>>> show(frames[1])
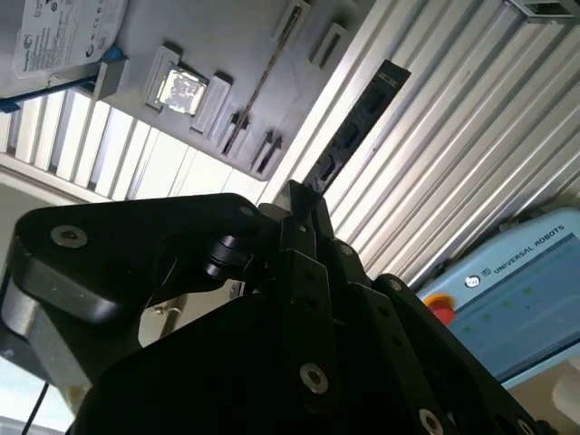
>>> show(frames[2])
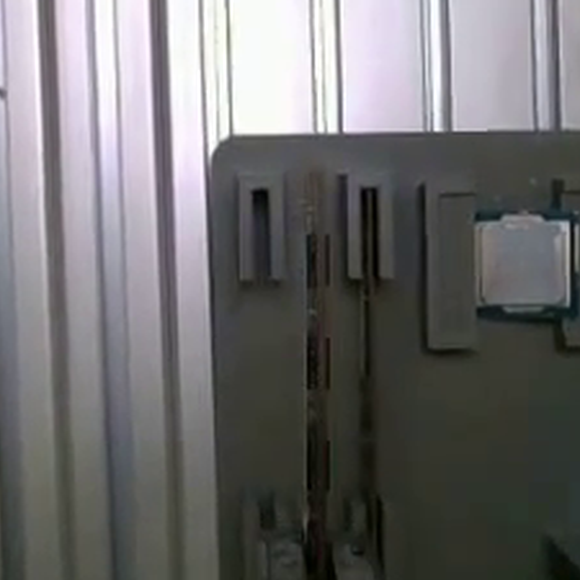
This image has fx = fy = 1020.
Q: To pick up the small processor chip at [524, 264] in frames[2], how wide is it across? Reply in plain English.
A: About 1.3 inches, judging by the image.
